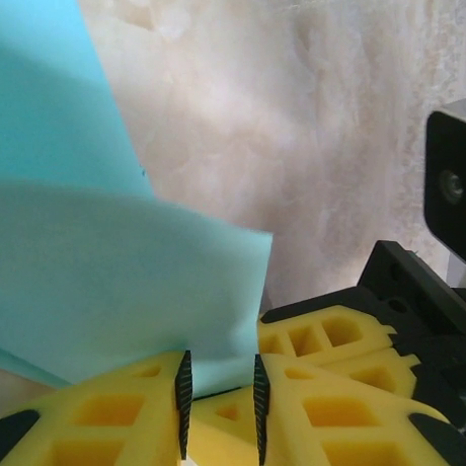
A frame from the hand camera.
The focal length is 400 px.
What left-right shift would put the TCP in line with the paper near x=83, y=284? left 30mm
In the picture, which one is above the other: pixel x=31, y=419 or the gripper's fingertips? the gripper's fingertips
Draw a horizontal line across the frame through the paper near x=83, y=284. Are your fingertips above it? no
